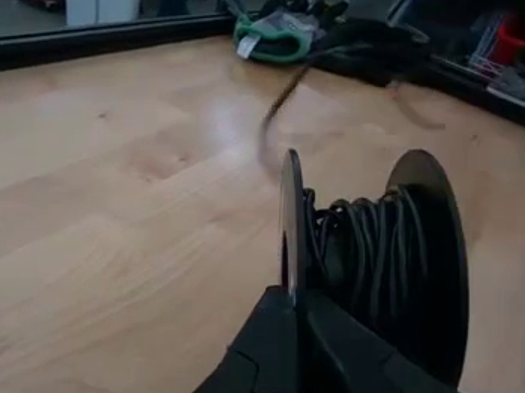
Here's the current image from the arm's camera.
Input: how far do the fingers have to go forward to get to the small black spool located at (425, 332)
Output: 0.5 cm
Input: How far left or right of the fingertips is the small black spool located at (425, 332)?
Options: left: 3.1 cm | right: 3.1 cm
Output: right: 3.1 cm
